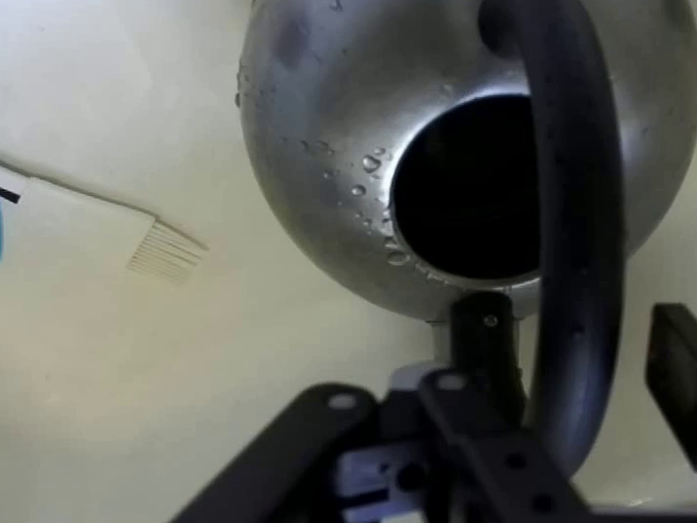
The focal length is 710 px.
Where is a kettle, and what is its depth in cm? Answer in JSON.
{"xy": [470, 96], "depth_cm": 23.1}
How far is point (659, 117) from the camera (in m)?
0.251
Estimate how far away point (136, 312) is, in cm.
40.2
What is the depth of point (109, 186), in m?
0.356
